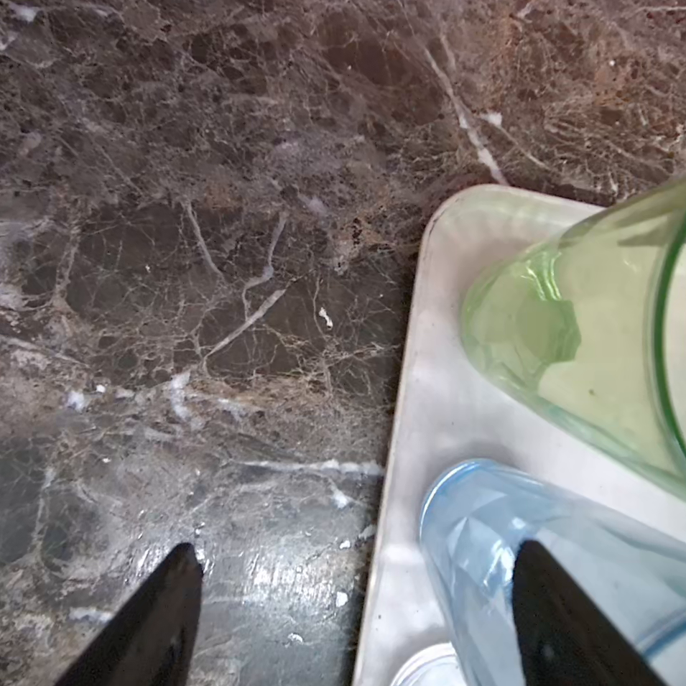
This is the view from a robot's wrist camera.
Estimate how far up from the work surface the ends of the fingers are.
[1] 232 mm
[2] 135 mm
2
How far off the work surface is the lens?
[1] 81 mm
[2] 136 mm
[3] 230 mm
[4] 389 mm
3
